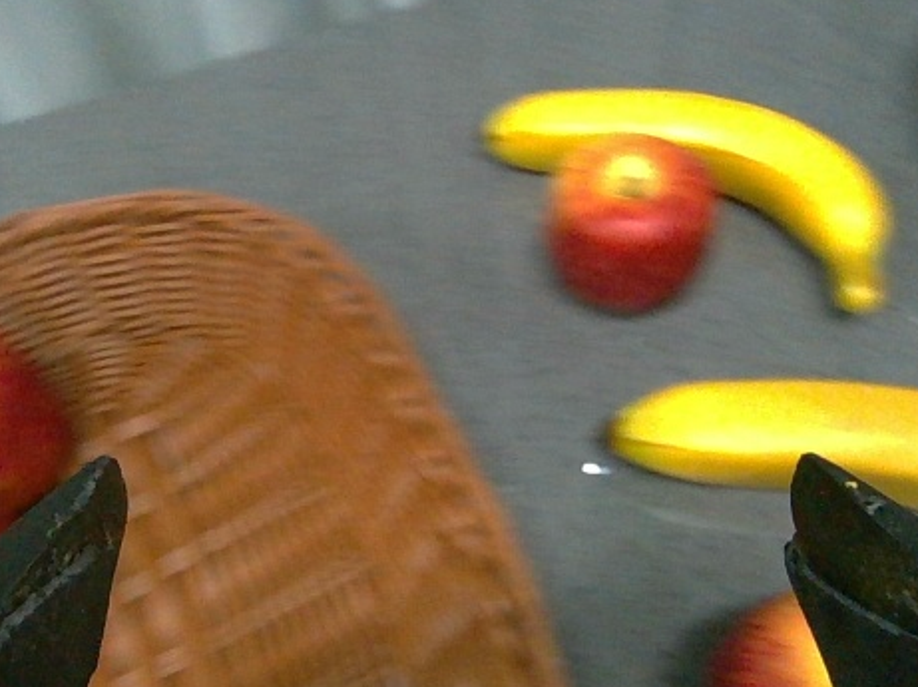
From the hand's current position, the yellow banana at 769,162 is to the right.
In the gripper's frame, the wicker basket at 327,604 sits relative to its pointing line, up or down, at 6.0in down.
The gap between the jaw tips and the apple at 634,196 is about 9.3in.
Compared with the jaws, the wicker basket at 327,604 is off to the left.
In the gripper's forward direction, the gap from the tips to the wicker basket at 327,604 measures 4.1in.
The yellow banana at 769,162 has a depth from the camera of 13.9in.
